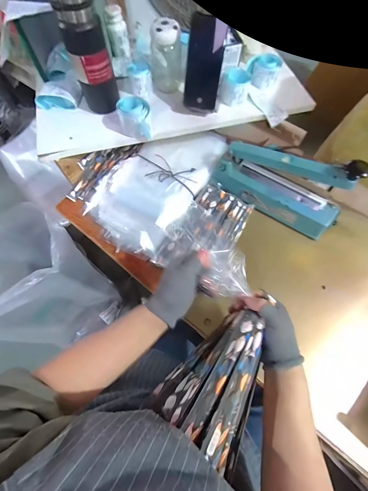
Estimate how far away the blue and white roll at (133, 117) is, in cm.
51.9
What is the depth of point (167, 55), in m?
0.511
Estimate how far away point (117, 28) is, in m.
0.564
